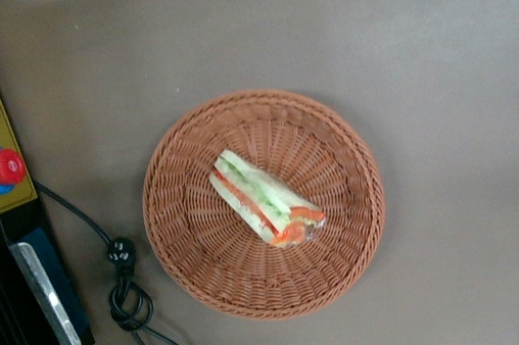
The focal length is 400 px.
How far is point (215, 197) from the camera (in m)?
0.520
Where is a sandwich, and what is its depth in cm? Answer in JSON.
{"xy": [265, 199], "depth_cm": 43.4}
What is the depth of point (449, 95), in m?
0.500
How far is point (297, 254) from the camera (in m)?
0.541
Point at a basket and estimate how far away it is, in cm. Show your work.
Position in the image: (195, 253)
Edge pixels: (142, 205), (384, 205)
Size in the image = 384 − 142 = 242 px
True size ≈ 29.5 cm
Depth = focal length × true size / size in the image = 400 × 29.5 / 242 = 48.8 cm
